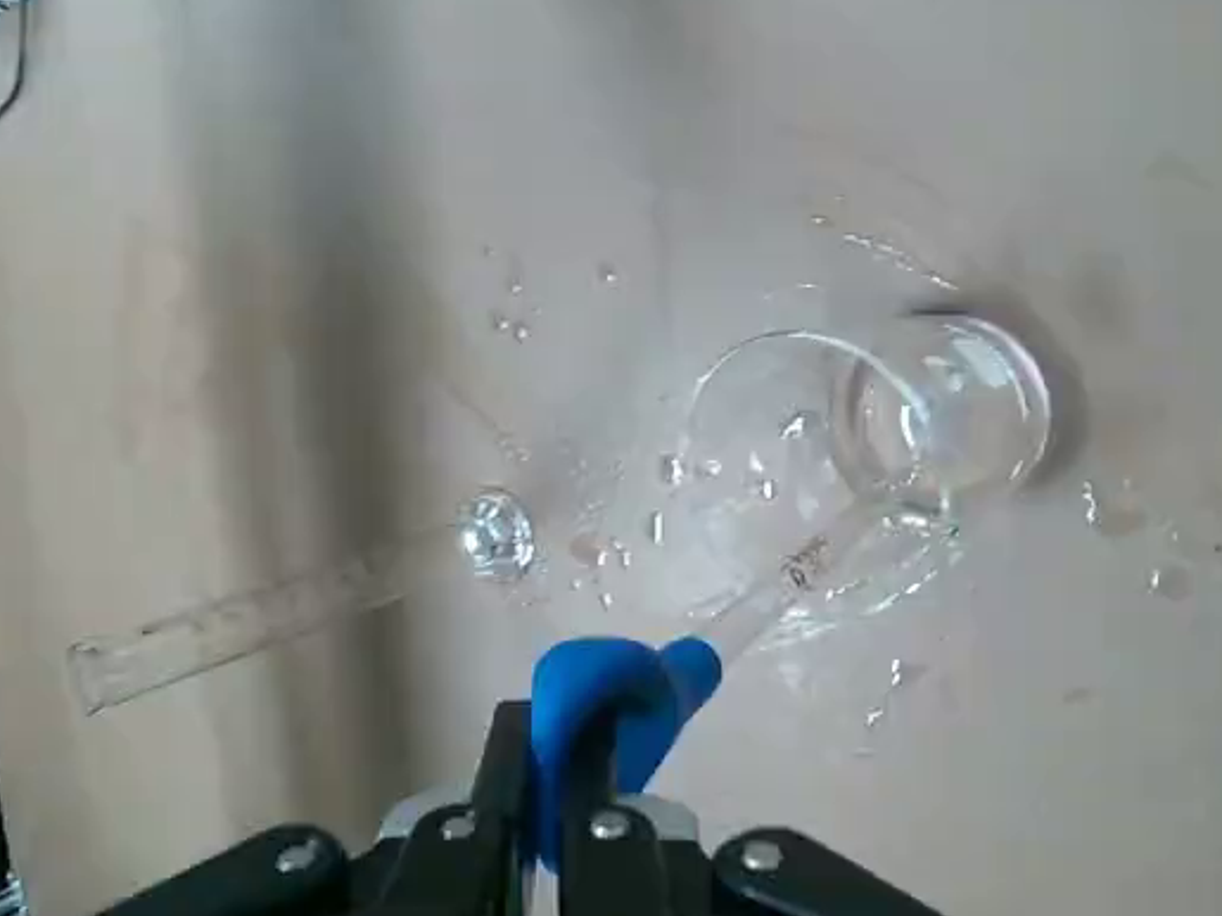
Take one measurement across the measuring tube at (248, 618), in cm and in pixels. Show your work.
Actual span ≈ 24.6 cm
Edges: (72, 678), (529, 525)
Apparent span = √((529 − 72)² + (678 − 525)²) = 482 px
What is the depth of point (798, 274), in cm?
40.2
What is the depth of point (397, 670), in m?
0.647
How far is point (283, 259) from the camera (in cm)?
65.4
